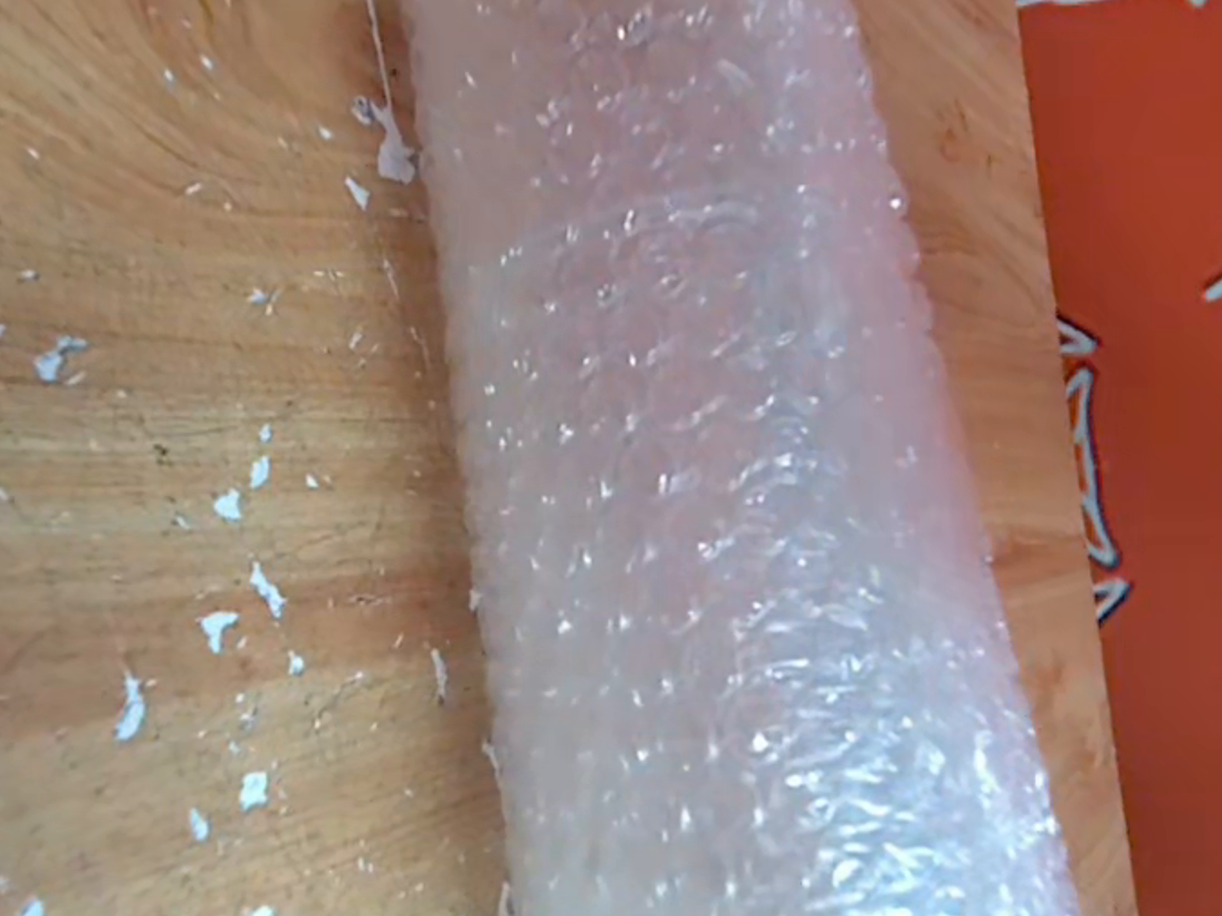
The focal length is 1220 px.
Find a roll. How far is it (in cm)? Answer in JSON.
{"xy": [714, 587], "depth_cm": 19.3}
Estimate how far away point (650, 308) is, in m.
0.201
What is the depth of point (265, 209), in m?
0.193
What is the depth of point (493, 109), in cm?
21.2
